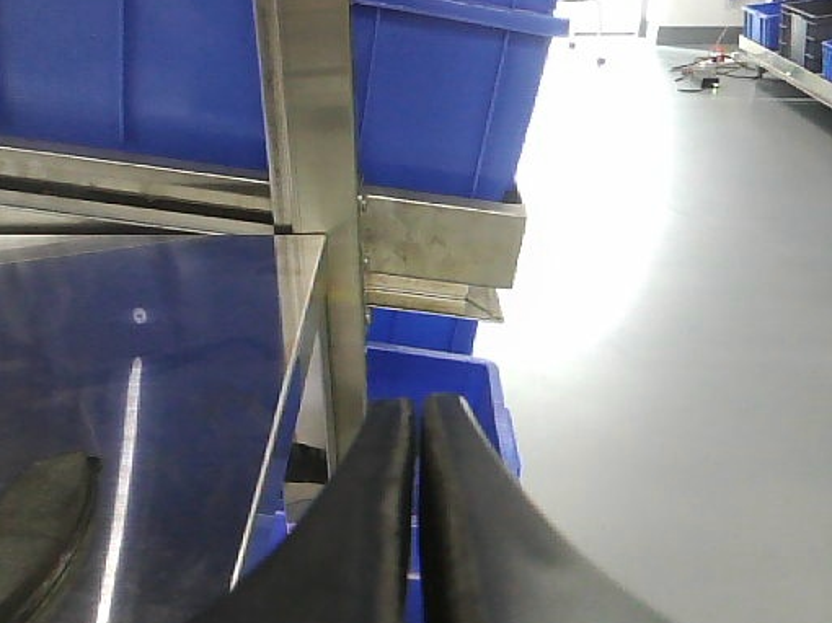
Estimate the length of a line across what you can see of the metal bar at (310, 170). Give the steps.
True size ~ 6.1 cm
Endpoints: (271, 173), (356, 168)
Size in pixels = sqrt((356 - 271)**2 + (173 - 168)**2) = 85 px
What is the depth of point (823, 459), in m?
1.872
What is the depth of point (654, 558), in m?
1.602
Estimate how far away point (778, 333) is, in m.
2.353
